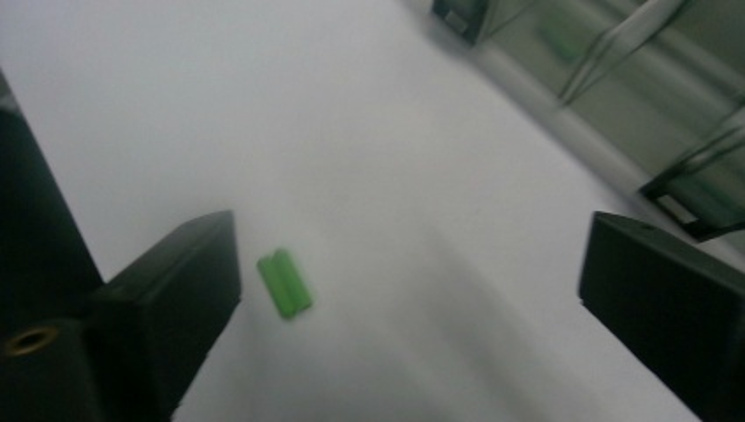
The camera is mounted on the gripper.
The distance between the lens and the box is 0.16 m.
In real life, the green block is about 0.03 m long.
